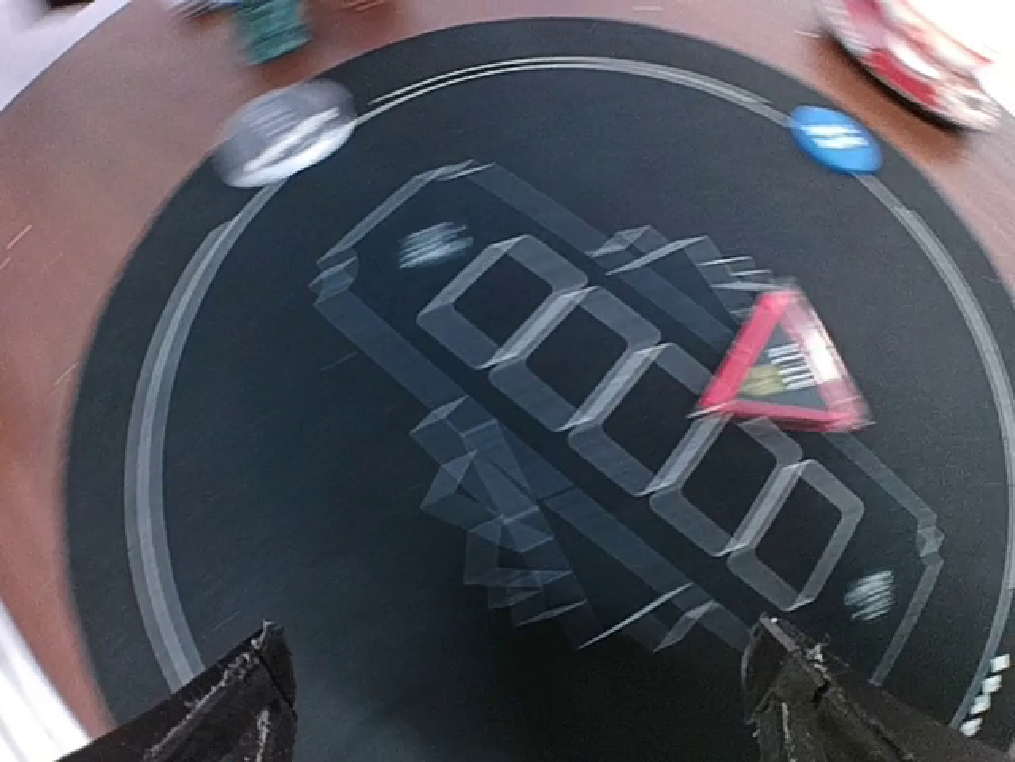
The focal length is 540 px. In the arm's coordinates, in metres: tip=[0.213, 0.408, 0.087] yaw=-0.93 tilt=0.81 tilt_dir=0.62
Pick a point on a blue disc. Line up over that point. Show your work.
Blue disc: pixel (836, 142)
Spot straight below the gripper: (521, 635)
Offset right in the image ≈ 0.178 m
Offset up in the image ≈ 0.223 m
Image right, in the arm's axes = (cos(yaw), sin(yaw)) = (cos(-0.93), sin(-0.93)) = (0.598, -0.802)
Image up, in the arm's axes = (-sin(yaw), cos(yaw)) = (0.802, 0.598)
Move = offset right · image right + offset up · image up = 0.178 · (0.598, -0.802) + 0.223 · (0.802, 0.598) = (0.285, -0.009) m
Goal = tip + move = (0.213, 0.408) + (0.285, -0.009) = (0.498, 0.399) m
Length of the move = √(0.285² + (-0.009)²) = 0.285 m
Lined up already (within 0.02 m)? 0.285 ≥ 0.02, so no
